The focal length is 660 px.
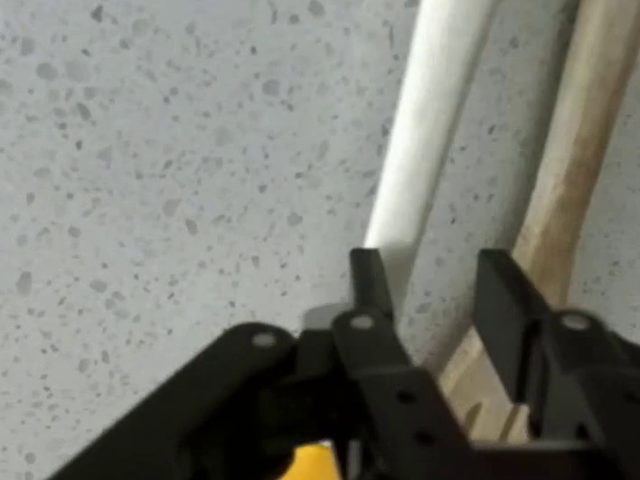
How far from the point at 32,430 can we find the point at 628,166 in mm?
204

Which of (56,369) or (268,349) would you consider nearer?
(268,349)

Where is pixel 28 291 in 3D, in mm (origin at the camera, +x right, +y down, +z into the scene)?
(-73, 13, 166)

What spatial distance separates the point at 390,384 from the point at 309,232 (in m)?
0.09

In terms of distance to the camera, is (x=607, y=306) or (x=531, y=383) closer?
(x=531, y=383)

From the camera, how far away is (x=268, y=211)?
0.18m

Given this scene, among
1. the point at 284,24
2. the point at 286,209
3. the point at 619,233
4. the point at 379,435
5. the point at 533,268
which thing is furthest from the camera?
the point at 619,233

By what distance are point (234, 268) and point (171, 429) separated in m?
0.09

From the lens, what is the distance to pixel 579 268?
239mm

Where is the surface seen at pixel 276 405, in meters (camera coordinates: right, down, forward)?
(-0.008, 0.029, 0.117)

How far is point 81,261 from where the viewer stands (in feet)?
0.55

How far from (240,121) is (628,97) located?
0.413 ft

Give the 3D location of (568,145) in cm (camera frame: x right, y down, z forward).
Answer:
(7.1, -2.7, 19.0)

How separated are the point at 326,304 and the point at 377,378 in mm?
101

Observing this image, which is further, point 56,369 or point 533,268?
point 533,268

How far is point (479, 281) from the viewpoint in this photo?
171 millimetres

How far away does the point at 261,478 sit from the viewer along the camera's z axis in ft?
0.39

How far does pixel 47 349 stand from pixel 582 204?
6.25 inches

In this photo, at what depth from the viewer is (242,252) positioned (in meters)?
0.18

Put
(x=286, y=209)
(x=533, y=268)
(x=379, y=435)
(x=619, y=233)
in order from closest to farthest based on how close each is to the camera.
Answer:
(x=379, y=435)
(x=286, y=209)
(x=533, y=268)
(x=619, y=233)

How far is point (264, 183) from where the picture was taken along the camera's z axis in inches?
6.96

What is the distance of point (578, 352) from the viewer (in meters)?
0.12

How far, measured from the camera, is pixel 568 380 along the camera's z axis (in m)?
0.11
